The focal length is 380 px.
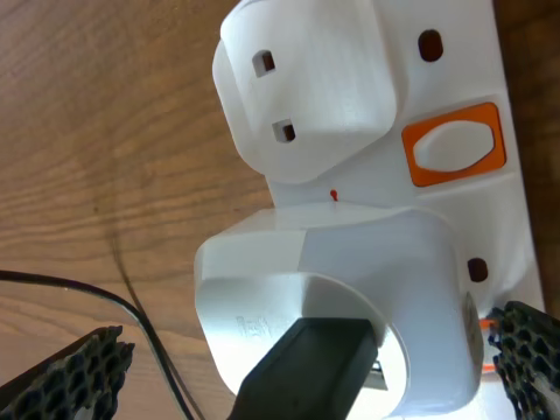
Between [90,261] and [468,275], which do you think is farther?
[90,261]

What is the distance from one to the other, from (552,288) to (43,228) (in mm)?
267

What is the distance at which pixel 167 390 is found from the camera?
23.6 cm

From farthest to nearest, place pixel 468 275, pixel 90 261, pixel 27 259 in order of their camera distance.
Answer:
1. pixel 27 259
2. pixel 90 261
3. pixel 468 275

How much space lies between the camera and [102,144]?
0.188m

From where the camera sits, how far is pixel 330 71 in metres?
0.089

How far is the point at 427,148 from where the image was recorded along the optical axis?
0.288 feet

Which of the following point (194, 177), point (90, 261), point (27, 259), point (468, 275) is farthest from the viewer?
point (27, 259)

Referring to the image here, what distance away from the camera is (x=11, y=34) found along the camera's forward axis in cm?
19.4

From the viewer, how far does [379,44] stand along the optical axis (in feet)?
0.269

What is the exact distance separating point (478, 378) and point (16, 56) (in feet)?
0.795

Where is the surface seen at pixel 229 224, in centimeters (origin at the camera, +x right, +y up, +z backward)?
(-2.1, -0.6, -16.4)

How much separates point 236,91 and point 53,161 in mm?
158

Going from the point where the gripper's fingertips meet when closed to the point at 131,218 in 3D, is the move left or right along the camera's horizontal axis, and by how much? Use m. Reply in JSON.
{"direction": "left", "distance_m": 0.079}

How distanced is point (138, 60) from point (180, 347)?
0.150 metres

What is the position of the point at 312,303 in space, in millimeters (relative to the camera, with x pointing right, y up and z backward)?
(7, -19, -77)

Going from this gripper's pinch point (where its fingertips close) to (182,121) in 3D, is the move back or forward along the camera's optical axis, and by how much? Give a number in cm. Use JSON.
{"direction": "forward", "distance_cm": 6.3}

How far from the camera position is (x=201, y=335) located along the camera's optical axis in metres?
0.200

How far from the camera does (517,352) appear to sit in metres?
0.078

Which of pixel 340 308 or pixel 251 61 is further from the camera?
pixel 251 61

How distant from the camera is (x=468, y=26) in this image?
80 mm

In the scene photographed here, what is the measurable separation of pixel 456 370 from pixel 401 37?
2.76 inches

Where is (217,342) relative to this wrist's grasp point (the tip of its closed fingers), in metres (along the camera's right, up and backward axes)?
(-0.020, 0.000, -0.004)

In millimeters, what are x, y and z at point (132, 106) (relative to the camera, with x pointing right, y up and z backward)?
(-65, 45, -169)

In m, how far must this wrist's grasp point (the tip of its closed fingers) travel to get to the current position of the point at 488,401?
0.056

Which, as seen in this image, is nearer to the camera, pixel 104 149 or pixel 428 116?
pixel 428 116

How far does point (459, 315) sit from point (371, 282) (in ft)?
0.058
